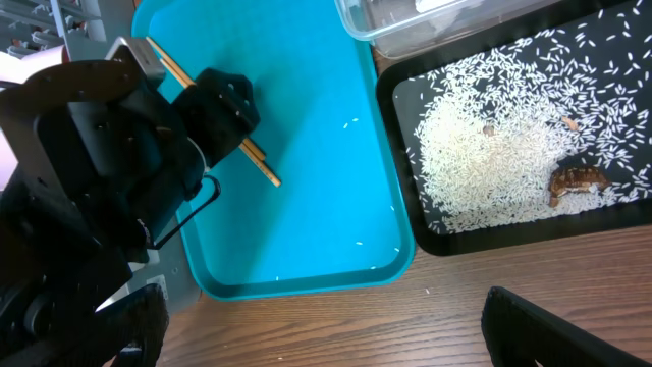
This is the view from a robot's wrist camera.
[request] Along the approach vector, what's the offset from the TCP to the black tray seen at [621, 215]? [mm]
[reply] 172 millimeters
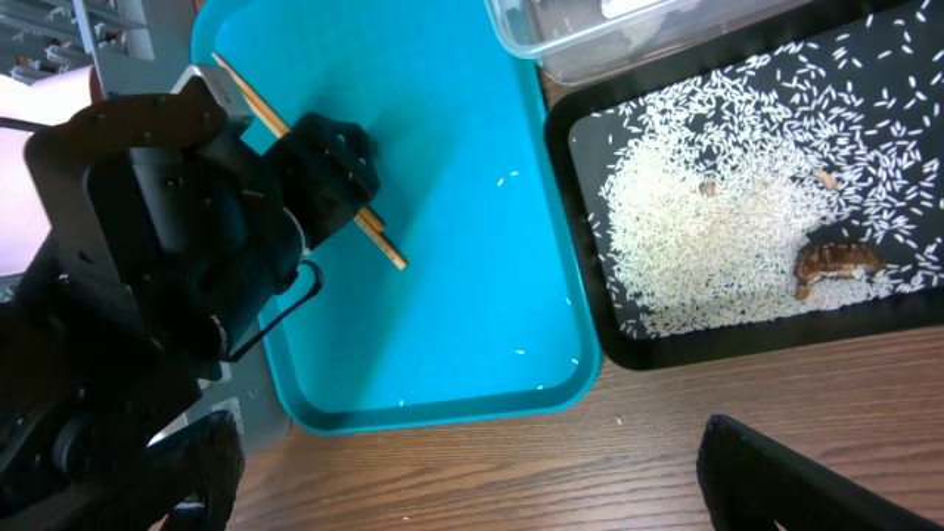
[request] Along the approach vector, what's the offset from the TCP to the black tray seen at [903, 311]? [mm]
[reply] 172 millimeters
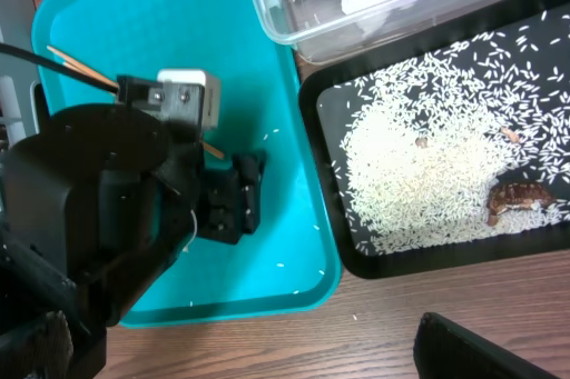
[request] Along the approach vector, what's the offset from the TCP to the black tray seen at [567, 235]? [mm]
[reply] 172 millimeters
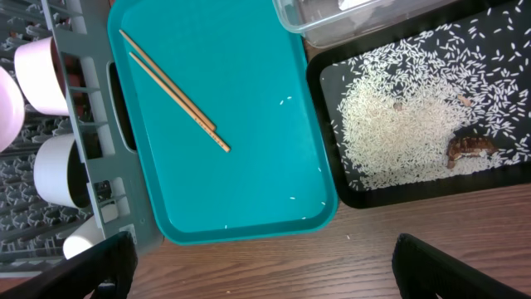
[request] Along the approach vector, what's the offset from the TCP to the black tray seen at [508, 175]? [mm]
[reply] 172 millimeters
